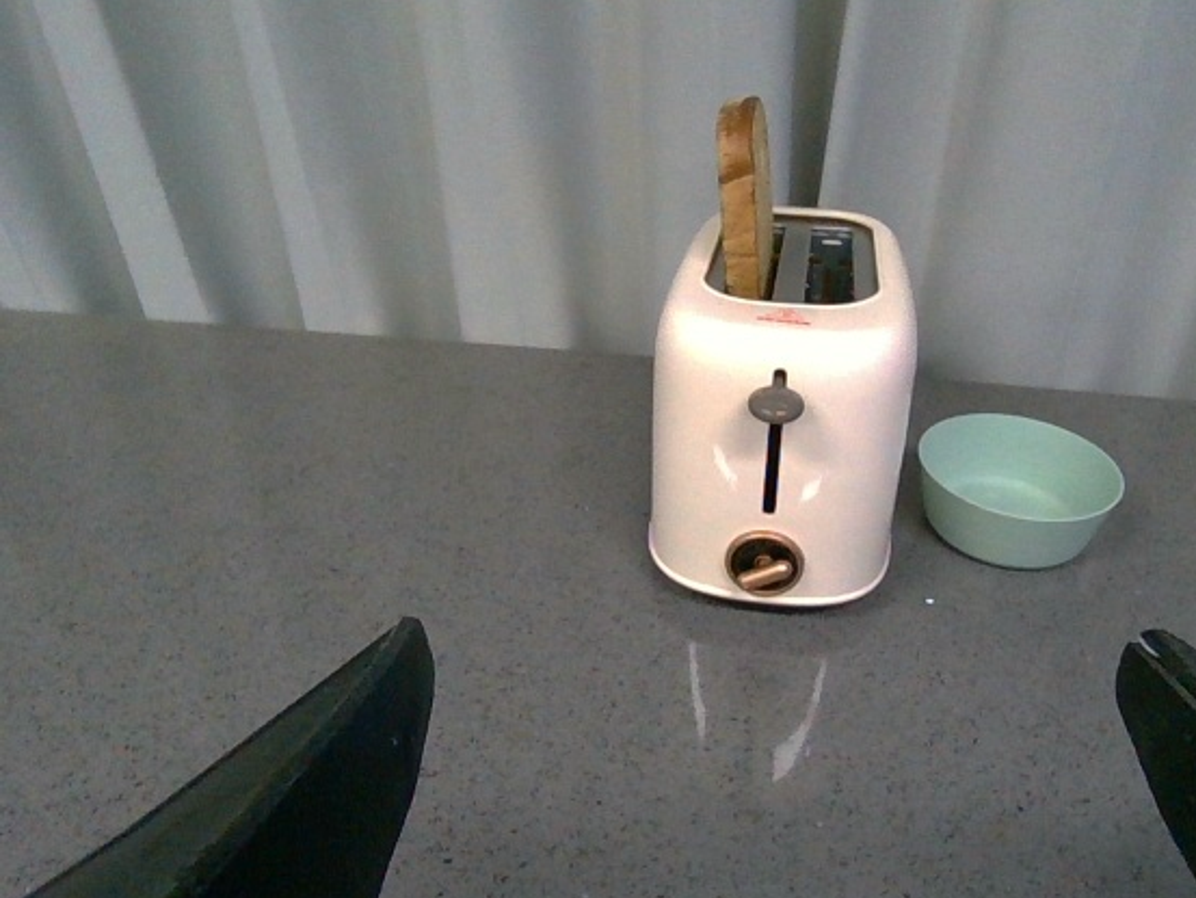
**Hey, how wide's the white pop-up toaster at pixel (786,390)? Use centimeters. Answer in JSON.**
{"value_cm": 12.0}

